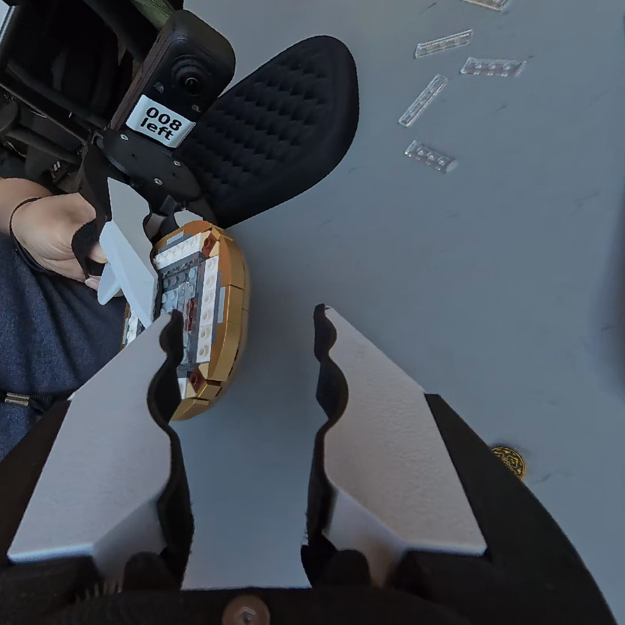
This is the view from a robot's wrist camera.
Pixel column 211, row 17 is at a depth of 17.6 in.
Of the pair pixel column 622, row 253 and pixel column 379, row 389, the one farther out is pixel column 622, row 253.
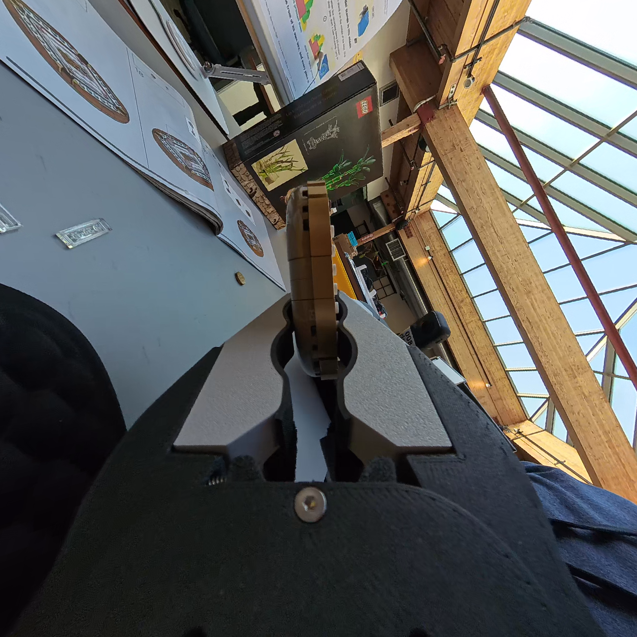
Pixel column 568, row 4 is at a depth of 126.0 in.
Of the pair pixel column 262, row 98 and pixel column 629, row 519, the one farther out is pixel column 262, row 98.
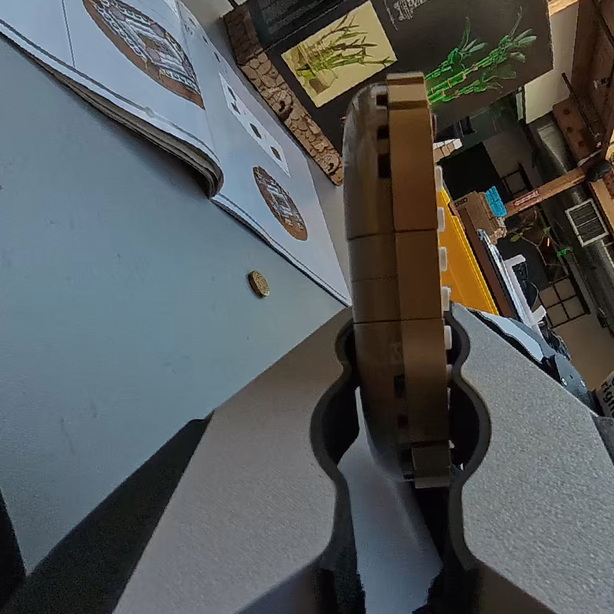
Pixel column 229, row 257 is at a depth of 12.4 in.
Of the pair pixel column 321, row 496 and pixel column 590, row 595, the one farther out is pixel column 321, row 496.
